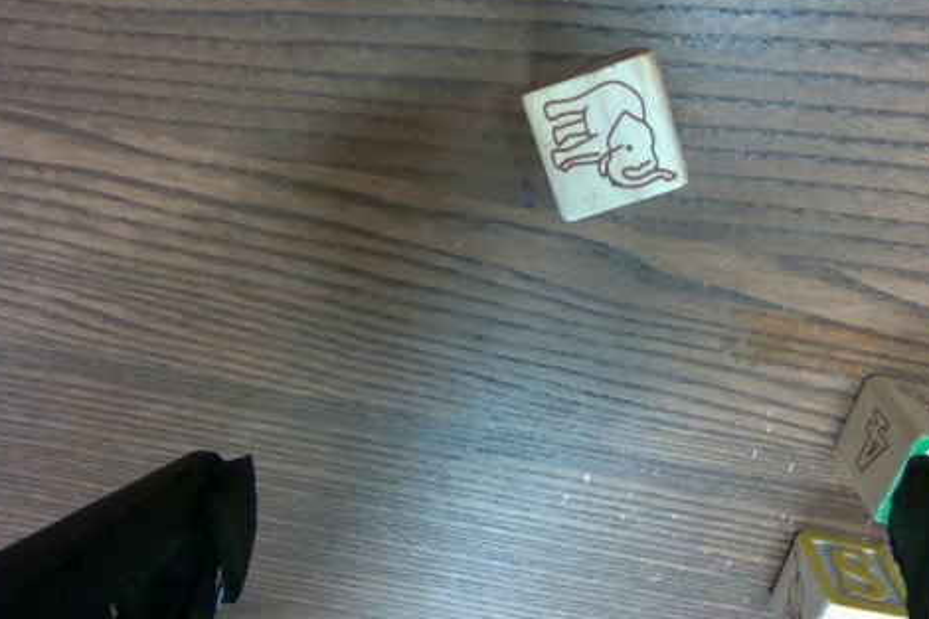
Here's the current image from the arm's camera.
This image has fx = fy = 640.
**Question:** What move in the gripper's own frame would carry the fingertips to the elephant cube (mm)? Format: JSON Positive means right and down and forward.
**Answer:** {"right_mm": 13, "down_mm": -35, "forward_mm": 66}

